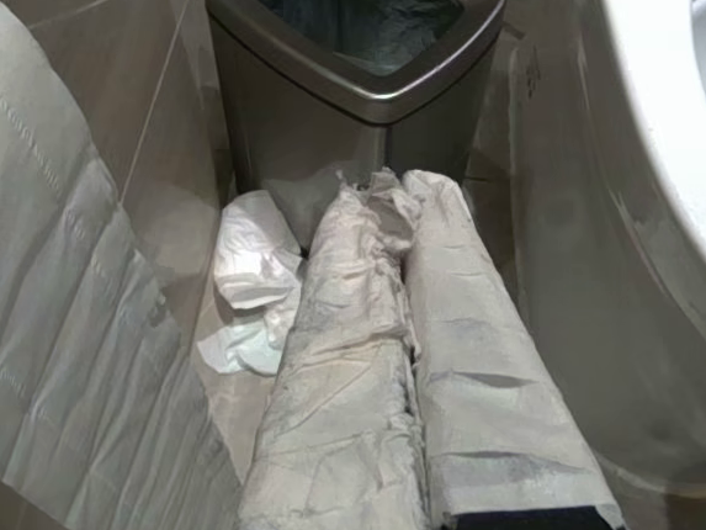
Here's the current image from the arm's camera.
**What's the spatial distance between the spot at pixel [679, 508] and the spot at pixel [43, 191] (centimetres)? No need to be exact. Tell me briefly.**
About 77cm.

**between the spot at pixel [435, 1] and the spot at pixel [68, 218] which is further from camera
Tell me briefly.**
Probably the spot at pixel [435, 1].

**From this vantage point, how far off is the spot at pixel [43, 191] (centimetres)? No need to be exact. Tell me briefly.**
Roughly 22cm from the viewpoint.

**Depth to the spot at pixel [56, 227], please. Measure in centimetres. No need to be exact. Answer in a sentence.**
The spot at pixel [56, 227] sits about 23cm away.

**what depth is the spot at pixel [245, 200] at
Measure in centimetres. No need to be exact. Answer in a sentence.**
The spot at pixel [245, 200] sits about 88cm away.

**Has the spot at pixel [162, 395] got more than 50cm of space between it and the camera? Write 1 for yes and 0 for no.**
0

